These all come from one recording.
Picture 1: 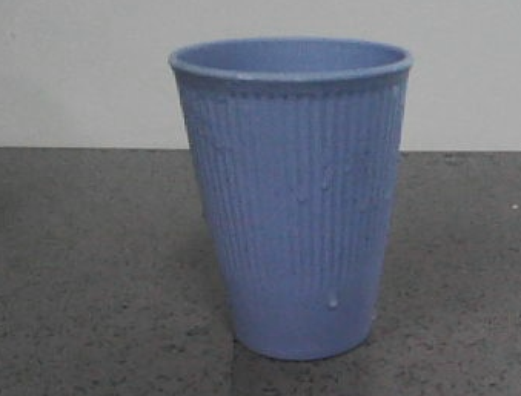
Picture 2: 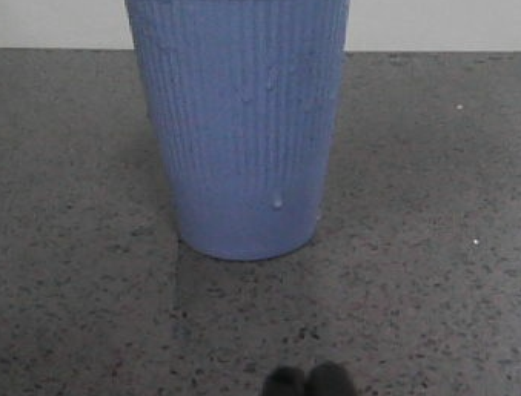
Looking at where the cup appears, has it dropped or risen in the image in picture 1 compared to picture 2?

dropped

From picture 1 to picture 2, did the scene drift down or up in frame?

up

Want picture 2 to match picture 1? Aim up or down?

up

